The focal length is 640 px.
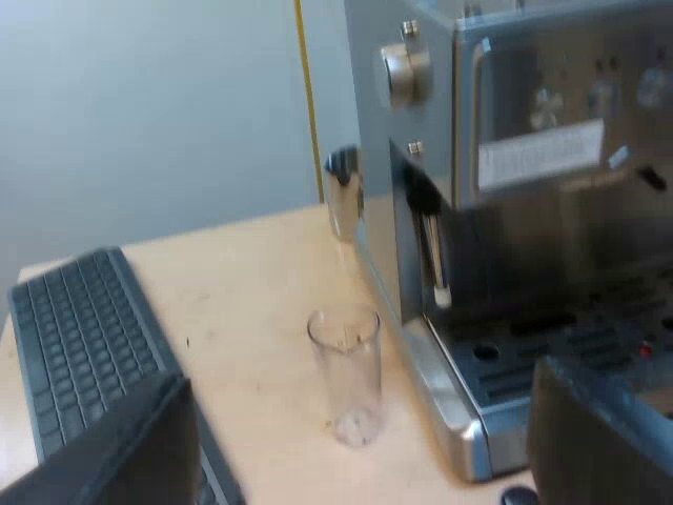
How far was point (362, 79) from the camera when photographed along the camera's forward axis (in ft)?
1.607

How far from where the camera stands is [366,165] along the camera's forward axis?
54.5 centimetres

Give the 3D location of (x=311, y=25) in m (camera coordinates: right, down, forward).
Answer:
(-0.055, -0.401, 1.060)

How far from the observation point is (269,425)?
1.748ft

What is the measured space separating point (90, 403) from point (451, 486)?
1.034 ft

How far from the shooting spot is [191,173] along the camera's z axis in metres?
1.134

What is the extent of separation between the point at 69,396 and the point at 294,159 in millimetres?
708

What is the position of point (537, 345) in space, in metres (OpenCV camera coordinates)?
(0.149, 0.060, 0.494)

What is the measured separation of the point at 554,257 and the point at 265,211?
0.776 meters

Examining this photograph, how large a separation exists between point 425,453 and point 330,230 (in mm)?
341

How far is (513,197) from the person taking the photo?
1.149 ft

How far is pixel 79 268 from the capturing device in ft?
2.396

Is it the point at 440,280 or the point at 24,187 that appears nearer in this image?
the point at 440,280

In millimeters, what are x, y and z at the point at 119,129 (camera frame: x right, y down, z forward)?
(-369, -227, 1051)

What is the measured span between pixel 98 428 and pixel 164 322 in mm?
588

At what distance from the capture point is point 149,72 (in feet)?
3.331

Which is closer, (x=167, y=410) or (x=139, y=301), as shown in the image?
(x=167, y=410)

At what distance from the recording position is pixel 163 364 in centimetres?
58.0

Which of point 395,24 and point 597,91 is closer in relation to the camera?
point 597,91

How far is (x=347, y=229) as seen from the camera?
0.733 metres

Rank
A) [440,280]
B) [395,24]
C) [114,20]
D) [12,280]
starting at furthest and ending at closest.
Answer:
[12,280]
[114,20]
[440,280]
[395,24]

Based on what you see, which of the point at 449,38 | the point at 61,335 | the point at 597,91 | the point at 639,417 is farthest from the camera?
the point at 61,335

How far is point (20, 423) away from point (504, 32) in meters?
0.515
